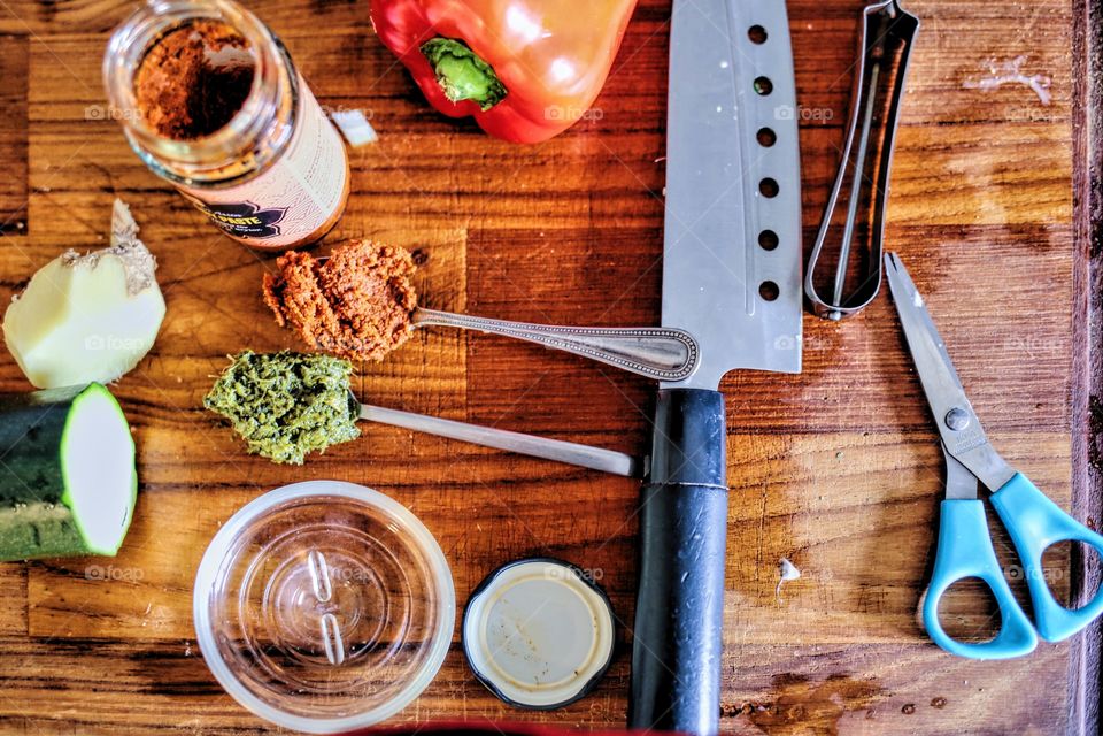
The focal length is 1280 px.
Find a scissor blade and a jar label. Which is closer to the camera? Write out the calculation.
Scissor blade: pixel (942, 382), depth ≈ 45.9 cm
Jar label: pixel (285, 188), depth ≈ 41.3 cm
Depths: 41.3 < 45.9
Closer: jar label
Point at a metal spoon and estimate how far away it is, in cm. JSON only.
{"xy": [586, 342], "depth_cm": 45.1}
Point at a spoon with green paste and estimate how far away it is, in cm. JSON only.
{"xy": [331, 413], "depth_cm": 44.5}
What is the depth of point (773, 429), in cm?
46.5
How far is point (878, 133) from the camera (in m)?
0.47
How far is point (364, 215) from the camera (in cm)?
46.9
